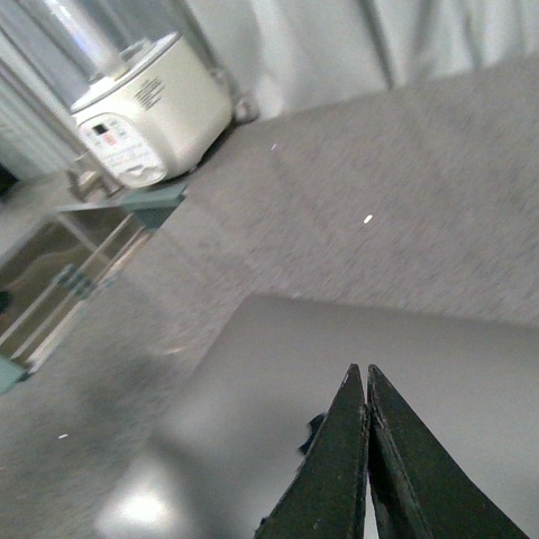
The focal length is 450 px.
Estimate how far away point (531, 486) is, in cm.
20.4
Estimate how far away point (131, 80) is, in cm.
65.6
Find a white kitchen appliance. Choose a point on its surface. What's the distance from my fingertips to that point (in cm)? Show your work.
Where the fingertips would meet: pixel (349, 375), depth: about 10.0 cm
White kitchen appliance: pixel (148, 107), depth: about 67.6 cm
Ahead = object depth - fingertip depth = 67.6 - 10.0 = 57.6 cm
Right of the fingertips: about -26.0 cm
Down from the fingertips: about -27.8 cm
Distance = sqrt(ahead^2 + right^2 + down^2) = sqrt(57.6^2 + (-26.0)^2 + (-27.8)^2) = 69.0 cm
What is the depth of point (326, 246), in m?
0.44
